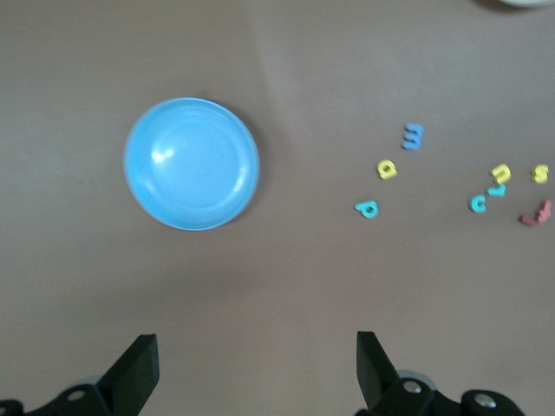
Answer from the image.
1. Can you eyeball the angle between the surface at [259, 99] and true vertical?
90 degrees
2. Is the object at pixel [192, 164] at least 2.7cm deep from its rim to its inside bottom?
no
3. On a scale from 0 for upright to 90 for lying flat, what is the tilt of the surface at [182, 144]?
89 degrees
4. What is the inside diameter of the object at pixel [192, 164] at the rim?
18.8cm
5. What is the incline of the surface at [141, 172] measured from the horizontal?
28 degrees
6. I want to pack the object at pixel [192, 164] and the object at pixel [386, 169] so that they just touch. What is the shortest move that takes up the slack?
18.2cm
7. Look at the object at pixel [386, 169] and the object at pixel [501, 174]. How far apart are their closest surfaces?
14.7cm
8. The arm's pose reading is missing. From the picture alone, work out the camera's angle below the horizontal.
80 degrees
